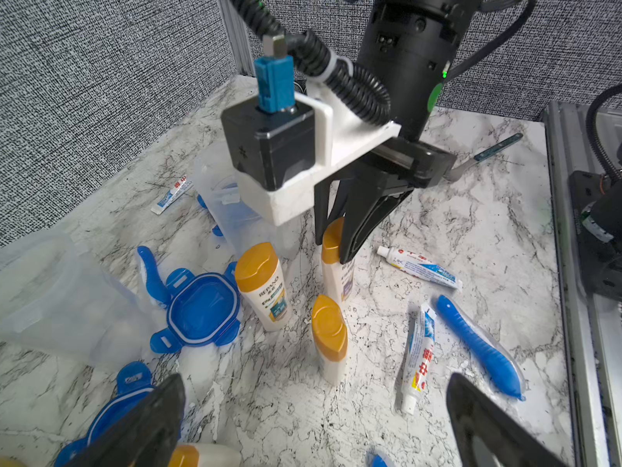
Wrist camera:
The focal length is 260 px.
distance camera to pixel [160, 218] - 40.5 cm
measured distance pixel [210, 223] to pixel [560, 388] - 44.1 cm
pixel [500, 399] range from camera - 24.5 cm
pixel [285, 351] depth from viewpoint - 27.9 cm
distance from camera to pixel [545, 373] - 25.5 cm
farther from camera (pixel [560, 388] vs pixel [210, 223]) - Pixel [210, 223]
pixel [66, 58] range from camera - 41.4 cm
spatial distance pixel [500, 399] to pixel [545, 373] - 5.5 cm
